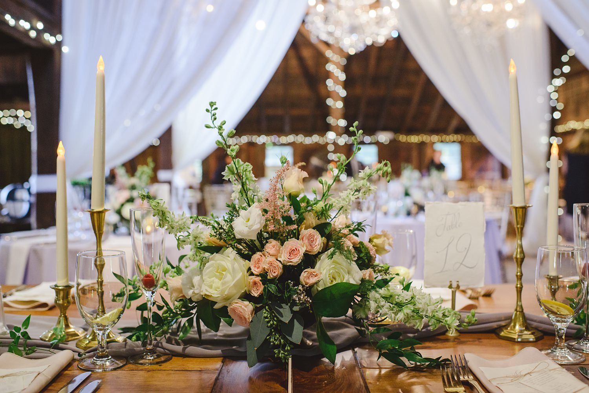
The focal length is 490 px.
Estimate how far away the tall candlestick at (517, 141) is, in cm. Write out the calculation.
Edges: (511, 58), (519, 206)
True span ≈ 34.6 cm
Apparent span = √((519 − 511)² + (206 − 58)²) = 148 px
Depth = focal length × true span ÷ apparent span = 490 × 34.6 ÷ 148 = 114.6 cm
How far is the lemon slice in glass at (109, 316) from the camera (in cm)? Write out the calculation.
Edges: (93, 323), (122, 308)
True span ≈ 6.1 cm
Apparent span = √((122 − 93)² + (323 − 308)²) = 33 px
Depth = focal length × true span ÷ apparent span = 490 × 6.1 ÷ 33 = 90.6 cm
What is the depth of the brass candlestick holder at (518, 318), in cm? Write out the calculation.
Edges: (519, 205), (519, 342)
True span ≈ 31.0 cm
Apparent span = 342 − 205 = 137 px
Depth = focal length × true span ÷ apparent span = 490 × 31.0 ÷ 137 = 110.9 cm
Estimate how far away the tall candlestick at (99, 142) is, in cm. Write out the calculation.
Edges: (102, 56), (96, 210)
True span ≈ 32.9 cm
Apparent span = √((102 − 96)² + (210 − 56)²) = 154 px
Depth = focal length × true span ÷ apparent span = 490 × 32.9 ÷ 154 = 104.7 cm
